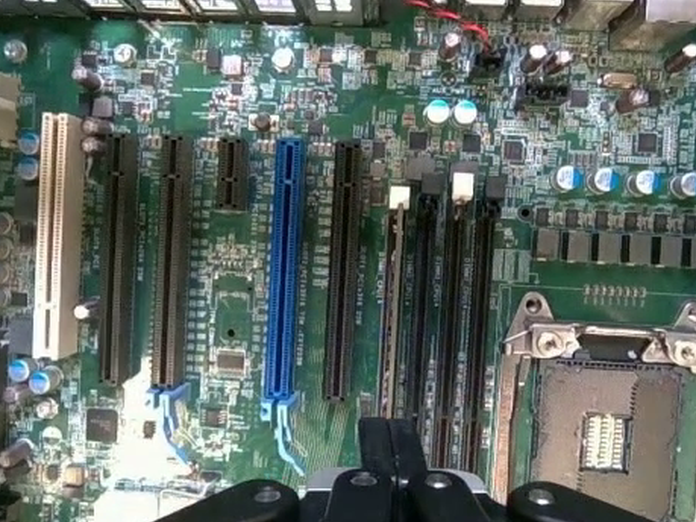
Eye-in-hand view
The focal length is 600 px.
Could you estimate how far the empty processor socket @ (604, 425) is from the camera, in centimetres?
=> 21.0 cm
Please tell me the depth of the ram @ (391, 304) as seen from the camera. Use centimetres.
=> 21.2 cm
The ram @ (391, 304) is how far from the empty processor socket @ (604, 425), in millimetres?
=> 86 mm
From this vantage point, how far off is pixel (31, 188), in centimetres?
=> 21.6 cm
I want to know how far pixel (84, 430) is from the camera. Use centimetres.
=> 22.2 cm
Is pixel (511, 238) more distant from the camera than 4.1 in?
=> yes
